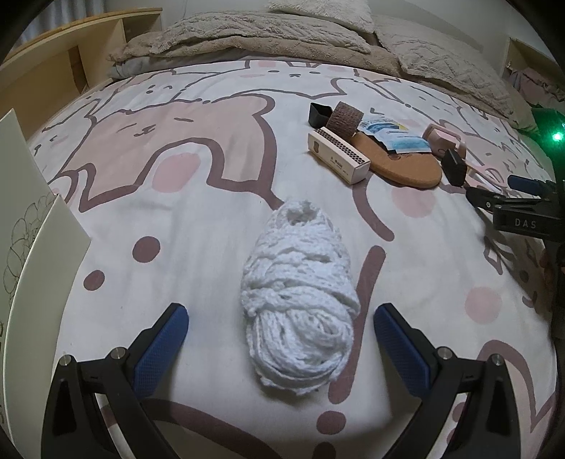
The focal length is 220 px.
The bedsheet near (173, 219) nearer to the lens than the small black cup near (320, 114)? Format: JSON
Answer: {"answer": true}
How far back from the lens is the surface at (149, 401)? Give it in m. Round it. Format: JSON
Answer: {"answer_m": 0.06}
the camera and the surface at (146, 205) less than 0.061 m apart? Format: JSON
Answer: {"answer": false}
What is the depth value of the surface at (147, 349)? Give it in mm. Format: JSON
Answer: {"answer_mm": 62}
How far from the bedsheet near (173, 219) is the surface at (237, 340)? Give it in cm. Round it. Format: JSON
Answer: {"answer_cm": 9}
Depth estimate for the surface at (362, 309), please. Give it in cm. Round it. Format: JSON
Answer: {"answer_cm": 10}
